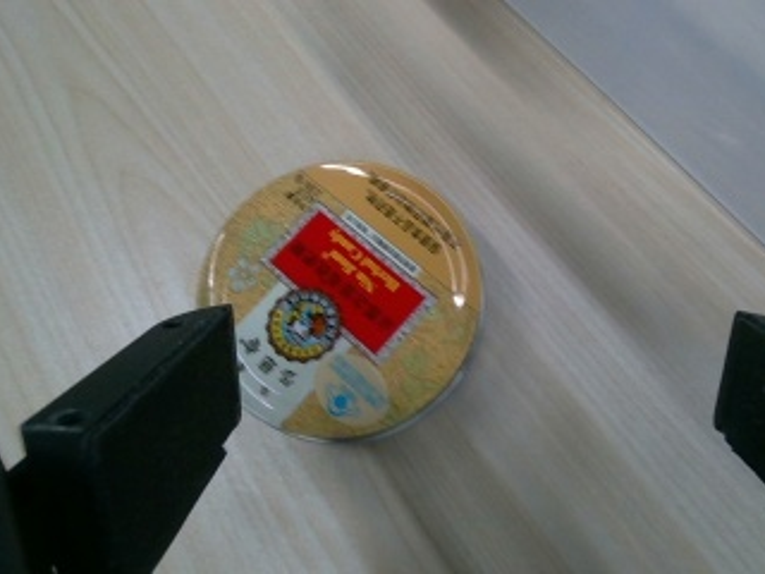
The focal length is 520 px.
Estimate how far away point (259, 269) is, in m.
0.127
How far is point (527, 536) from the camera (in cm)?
12.9
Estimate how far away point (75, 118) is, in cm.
17.1
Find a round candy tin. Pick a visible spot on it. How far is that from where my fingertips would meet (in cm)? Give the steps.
Where the fingertips would meet: at (465, 317), depth ~ 11.2 cm
Round candy tin: at (343, 264), depth ~ 12.7 cm
Ahead = object depth - fingertip depth = 12.7 - 11.2 = 1.5 cm
Right of the fingertips ~ -2.9 cm
Down from the fingertips ~ -1.2 cm
Distance = sqrt(ahead**2 + right**2 + down**2) = sqrt(1.5**2 + (-2.9)**2 + (-1.2)**2) = 3.5 cm
